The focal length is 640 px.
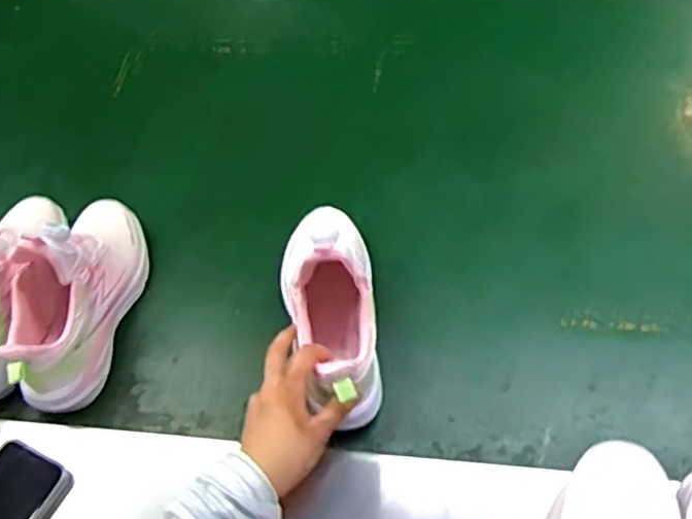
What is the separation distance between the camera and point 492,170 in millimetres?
822

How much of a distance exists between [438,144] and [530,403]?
0.358 meters

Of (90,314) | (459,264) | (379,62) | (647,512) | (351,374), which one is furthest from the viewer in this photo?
(379,62)

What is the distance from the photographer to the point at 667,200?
75.0 centimetres

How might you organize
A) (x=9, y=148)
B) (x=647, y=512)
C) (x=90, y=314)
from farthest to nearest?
1. (x=9, y=148)
2. (x=90, y=314)
3. (x=647, y=512)

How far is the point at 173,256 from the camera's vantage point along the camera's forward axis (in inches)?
28.96

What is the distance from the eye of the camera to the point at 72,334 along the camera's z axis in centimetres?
59.4

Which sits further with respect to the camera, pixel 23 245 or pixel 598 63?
pixel 598 63

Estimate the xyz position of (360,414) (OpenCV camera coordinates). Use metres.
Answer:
(0.013, 0.142, 0.592)

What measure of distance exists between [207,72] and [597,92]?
58.0 cm

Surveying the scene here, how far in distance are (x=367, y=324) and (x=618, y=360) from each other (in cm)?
26.1

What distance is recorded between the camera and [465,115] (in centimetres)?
91.2

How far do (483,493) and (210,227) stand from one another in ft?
1.328

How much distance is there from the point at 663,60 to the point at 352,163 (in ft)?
1.766

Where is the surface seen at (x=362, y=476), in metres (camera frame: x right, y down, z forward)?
(0.014, 0.188, 0.561)

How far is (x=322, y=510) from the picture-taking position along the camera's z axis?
56.2 cm

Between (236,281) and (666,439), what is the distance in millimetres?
448

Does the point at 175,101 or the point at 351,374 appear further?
the point at 175,101

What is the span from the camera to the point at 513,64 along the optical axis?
100.2 cm

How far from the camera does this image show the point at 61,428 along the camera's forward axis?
23.83 inches

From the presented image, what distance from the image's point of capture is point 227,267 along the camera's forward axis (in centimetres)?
71.5

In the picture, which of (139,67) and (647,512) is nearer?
(647,512)

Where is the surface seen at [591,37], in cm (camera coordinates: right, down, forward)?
(37.7, -34.1, 100.8)
